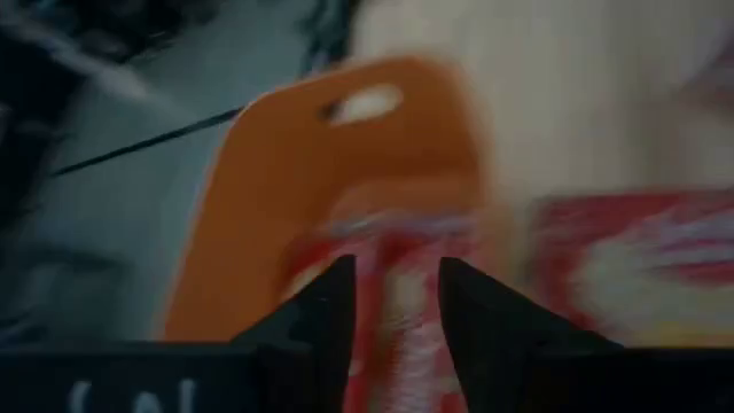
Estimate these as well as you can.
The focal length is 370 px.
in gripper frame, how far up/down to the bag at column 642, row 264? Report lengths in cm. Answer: down by 3.6 cm
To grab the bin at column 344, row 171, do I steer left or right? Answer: left
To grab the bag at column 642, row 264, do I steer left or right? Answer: right
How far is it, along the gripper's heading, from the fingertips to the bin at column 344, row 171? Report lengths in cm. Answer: 18.6 cm
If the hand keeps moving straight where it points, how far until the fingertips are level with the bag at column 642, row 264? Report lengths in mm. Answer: 73 mm
